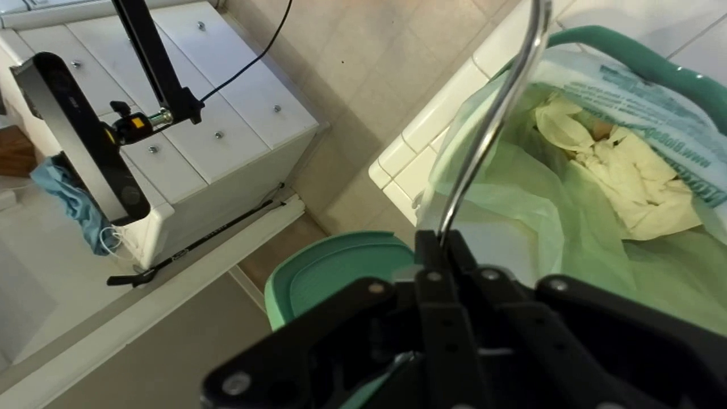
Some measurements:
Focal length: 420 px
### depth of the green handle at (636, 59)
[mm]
About 355 mm.

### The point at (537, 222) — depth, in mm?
About 391 mm.

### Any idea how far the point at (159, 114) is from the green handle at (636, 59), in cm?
About 47.8 cm.

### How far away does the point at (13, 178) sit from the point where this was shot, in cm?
About 167.6 cm.

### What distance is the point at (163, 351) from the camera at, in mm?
About 2101 mm.

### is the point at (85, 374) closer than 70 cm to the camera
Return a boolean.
False

